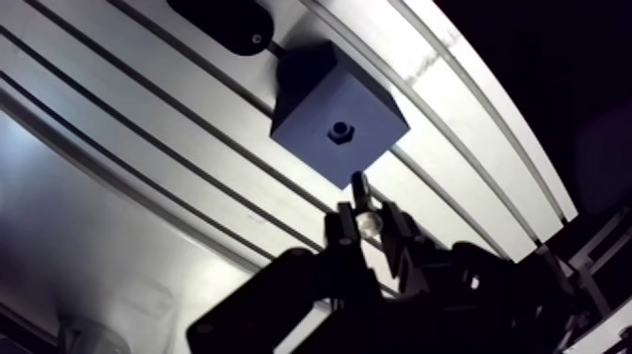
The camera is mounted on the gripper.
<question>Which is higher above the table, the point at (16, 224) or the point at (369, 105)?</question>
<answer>The point at (369, 105).</answer>
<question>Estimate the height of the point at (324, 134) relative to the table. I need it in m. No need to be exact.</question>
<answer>About 0.07 m.</answer>
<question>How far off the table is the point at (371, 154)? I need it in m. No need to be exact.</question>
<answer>About 0.07 m.</answer>
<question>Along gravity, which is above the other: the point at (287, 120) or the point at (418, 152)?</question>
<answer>The point at (287, 120).</answer>
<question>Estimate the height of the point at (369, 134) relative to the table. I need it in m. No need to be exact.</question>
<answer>About 0.07 m.</answer>
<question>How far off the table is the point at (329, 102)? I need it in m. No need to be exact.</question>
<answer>About 0.07 m.</answer>
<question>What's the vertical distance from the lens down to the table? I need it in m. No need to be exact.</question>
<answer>About 0.31 m.</answer>
